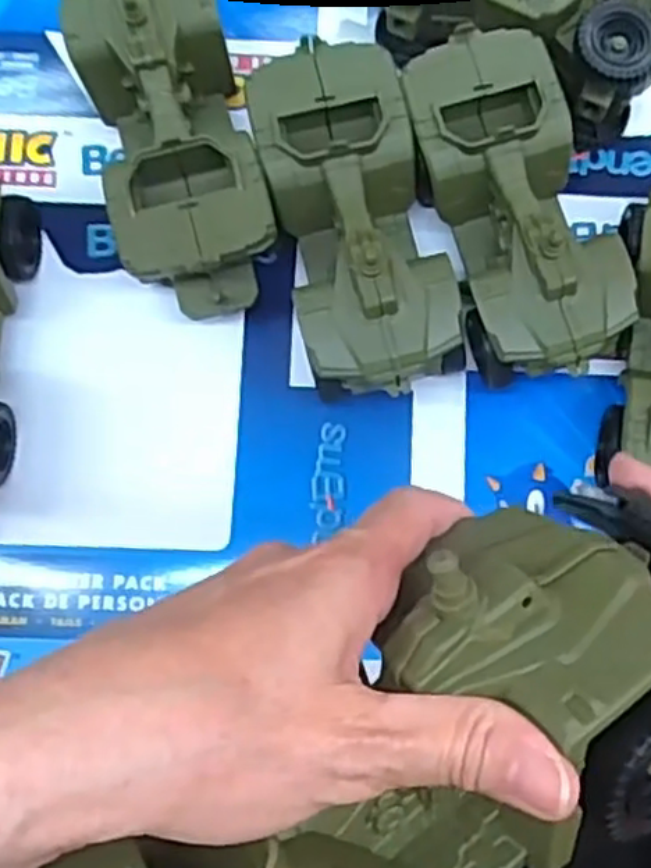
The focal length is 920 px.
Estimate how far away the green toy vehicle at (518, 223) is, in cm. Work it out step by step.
Edges: (456, 36), (584, 363)
True size ≈ 18.7 cm
Apparent size = sqrt((584 - 456)^2 + (363 - 36)^2) = 351 px
Distance from the camera = focal length * true size / apparent size = 920 * 18.7 / 351 = 49.0 cm
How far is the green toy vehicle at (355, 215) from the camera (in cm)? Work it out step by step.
Edges: (304, 43), (404, 388)
True size ≈ 18.9 cm
Apparent size = sqrt((404 - 304)^2 + (388 - 43)^2) = 359 px
Distance from the camera = focal length * true size / apparent size = 920 * 18.9 / 359 = 48.4 cm
